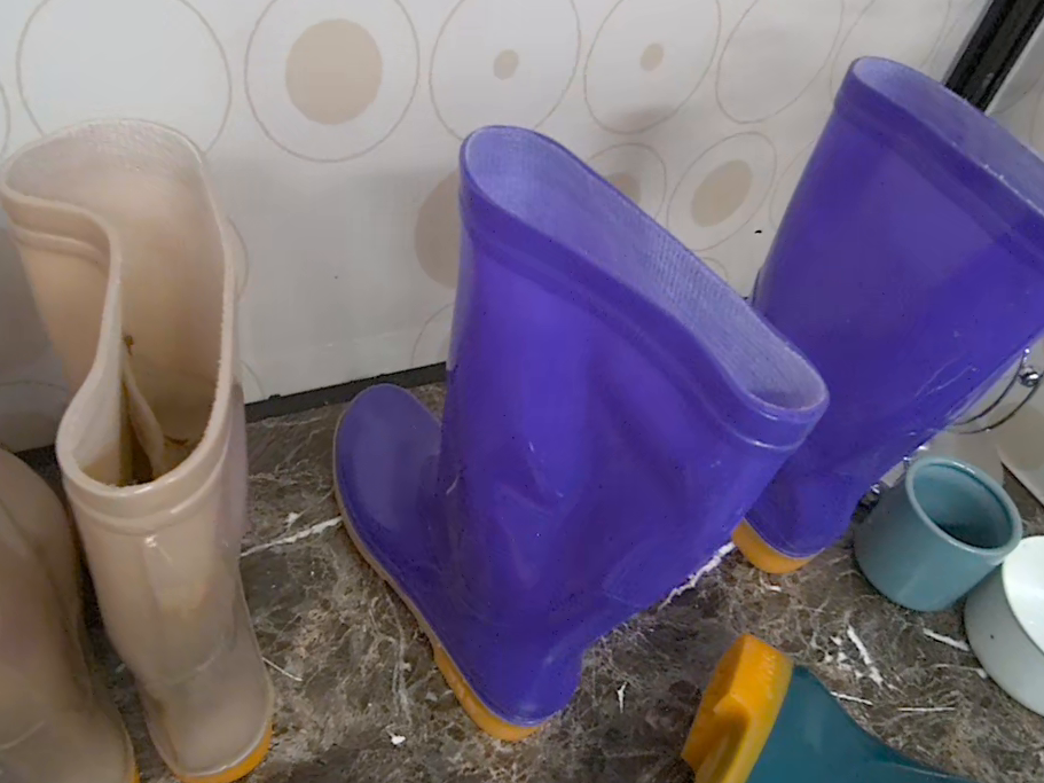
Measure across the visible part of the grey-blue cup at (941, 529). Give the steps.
Real span ≈ 10.1 cm
Edges: (883, 594), (988, 478)
Span in pixels = sqrt((988 - 883)^2 + (594 - 478)^2) = 156 px
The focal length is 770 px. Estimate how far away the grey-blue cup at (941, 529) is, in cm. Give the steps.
Depth = focal length * real span / span in pixels = 770 * 10.1 / 156 = 49.9 cm
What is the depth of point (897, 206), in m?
0.381
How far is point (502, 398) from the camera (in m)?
0.302
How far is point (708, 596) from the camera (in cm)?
51.8
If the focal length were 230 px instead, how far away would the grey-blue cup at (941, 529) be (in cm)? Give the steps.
Depth = focal length * real span / span in pixels = 230 * 10.1 / 156 = 14.9 cm
